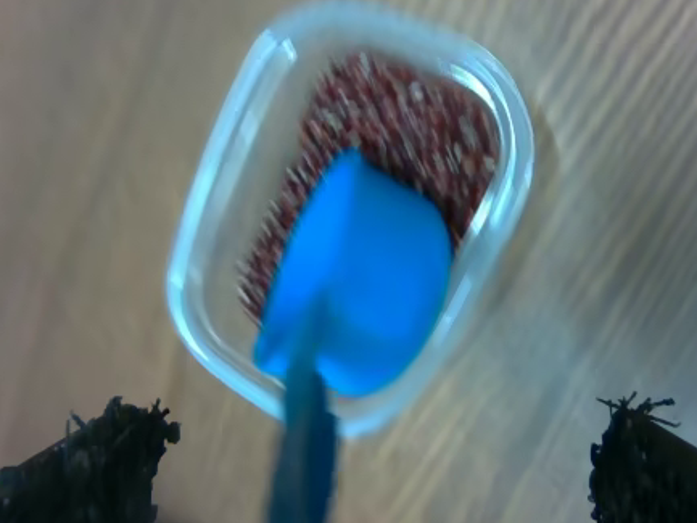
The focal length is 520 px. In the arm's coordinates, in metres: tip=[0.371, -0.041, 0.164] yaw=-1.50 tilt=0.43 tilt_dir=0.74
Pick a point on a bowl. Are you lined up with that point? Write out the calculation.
Bowl: at (330, 28)
Spot straight below the gripper: (479, 285)
Gap right in the image: about -0.049 m
Gap up in the image: about 0.105 m
Image right, in the arm's axes = (cos(yaw), sin(yaw)) = (cos(-1.50), sin(-1.50)) = (0.071, -0.997)
Image up, in the arm's axes = (-sin(yaw), cos(yaw)) = (0.997, 0.071)
Move = gap right * image right + gap up * image up = -0.049 * (0.071, -0.997) + 0.105 * (0.997, 0.071) = (0.101, 0.056) m
Goal = tip + move = (0.371, -0.041) + (0.101, 0.056) = (0.472, 0.015) m
Distance to move = sqrt(0.101^2 + 0.056^2) = 0.115 m
Lined up (within 0.02 m)? 0.115 >= 0.02, so no
